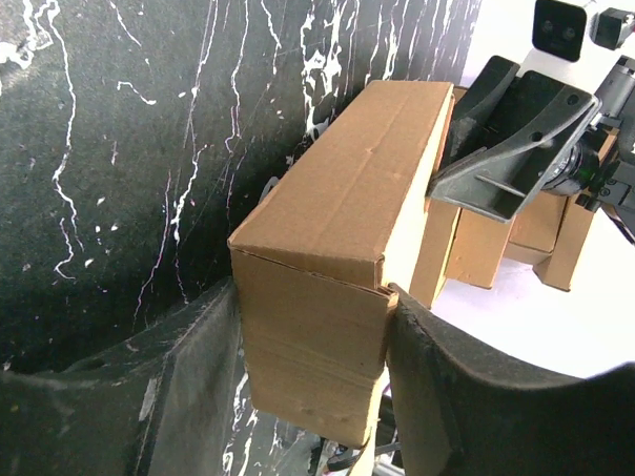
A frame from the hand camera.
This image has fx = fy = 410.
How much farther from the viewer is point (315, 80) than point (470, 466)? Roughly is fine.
It's 5 inches farther away.
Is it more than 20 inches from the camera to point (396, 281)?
nope
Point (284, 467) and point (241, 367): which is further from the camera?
It's point (284, 467).
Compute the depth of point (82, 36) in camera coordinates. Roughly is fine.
Looks like 4 inches.
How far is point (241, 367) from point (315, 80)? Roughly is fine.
Estimated: 6 inches.
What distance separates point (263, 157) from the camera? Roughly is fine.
The camera is 7 inches from point (263, 157).
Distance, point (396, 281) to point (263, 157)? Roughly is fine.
Roughly 3 inches.
